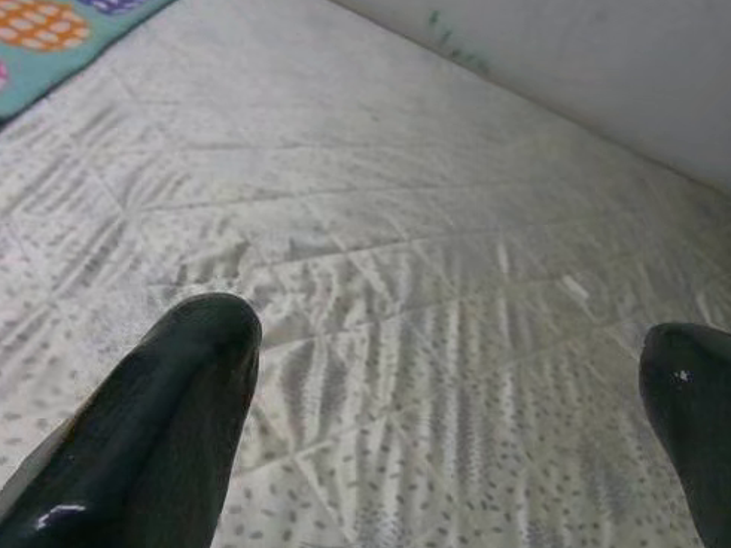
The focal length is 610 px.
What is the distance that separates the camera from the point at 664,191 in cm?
120.6

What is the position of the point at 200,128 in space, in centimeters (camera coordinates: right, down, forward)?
(-18.6, -16.4, 71.5)

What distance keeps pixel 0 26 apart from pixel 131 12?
18.3 centimetres

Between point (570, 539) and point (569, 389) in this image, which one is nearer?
point (570, 539)

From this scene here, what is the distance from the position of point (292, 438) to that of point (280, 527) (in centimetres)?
7.1

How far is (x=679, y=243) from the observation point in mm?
1045

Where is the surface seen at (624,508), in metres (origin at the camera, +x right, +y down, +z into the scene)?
(0.237, 0.215, 0.528)

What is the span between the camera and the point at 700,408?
79 mm

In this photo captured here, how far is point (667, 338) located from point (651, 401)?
0.01 m

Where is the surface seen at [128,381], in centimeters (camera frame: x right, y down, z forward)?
(-2.8, 1.3, 7.4)

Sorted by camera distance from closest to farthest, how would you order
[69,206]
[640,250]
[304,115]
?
[69,206] < [304,115] < [640,250]

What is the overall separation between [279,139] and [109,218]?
266mm

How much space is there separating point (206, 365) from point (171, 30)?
34.85 inches

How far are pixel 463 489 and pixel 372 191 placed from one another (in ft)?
1.31

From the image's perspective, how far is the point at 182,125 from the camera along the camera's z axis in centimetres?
70.7

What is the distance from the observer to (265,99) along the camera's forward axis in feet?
2.71

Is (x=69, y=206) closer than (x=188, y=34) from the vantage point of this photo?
Yes

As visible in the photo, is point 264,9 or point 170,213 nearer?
point 170,213

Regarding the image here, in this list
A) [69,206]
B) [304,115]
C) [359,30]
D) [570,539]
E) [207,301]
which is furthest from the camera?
[359,30]

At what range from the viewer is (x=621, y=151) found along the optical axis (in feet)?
4.22

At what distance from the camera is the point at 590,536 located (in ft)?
1.61

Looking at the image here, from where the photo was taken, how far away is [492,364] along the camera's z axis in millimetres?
605

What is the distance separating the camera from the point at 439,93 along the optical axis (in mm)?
1098
